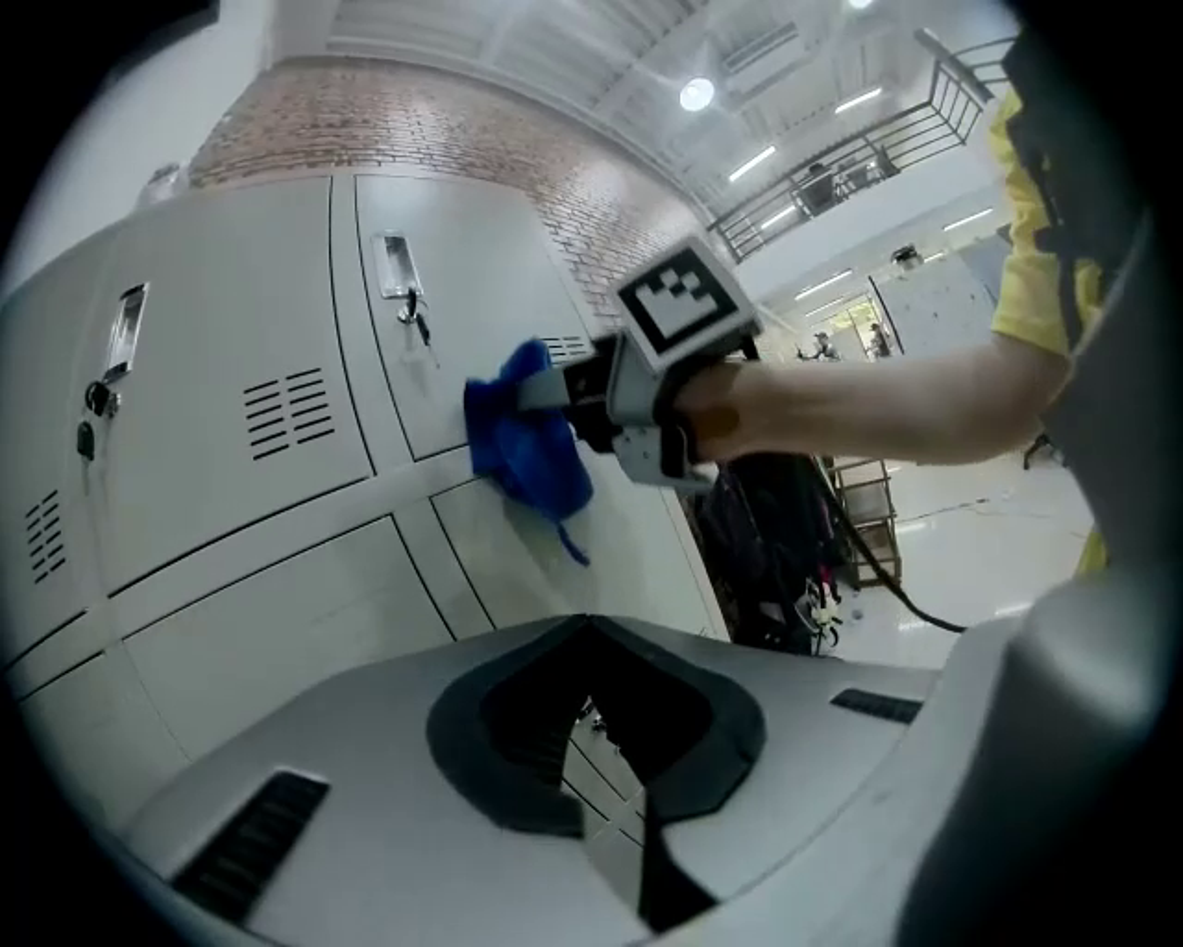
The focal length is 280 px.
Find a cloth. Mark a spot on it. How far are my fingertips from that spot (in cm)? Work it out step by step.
Where the fingertips would meet: pixel (613, 601), depth ≈ 11.0 cm
Cloth: pixel (527, 444), depth ≈ 22.9 cm
Forward = object depth - fingertip depth = 22.9 - 11.0 = 11.9 cm
Right of the fingertips ≈ -6.4 cm
Down from the fingertips ≈ -7.7 cm
Total distance = √(forward² + right² + down²) = √(11.9² + (-6.4)² + (-7.7)²) = 15.6 cm
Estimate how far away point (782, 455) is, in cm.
93.5
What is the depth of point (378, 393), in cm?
19.2
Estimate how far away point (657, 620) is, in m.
0.316
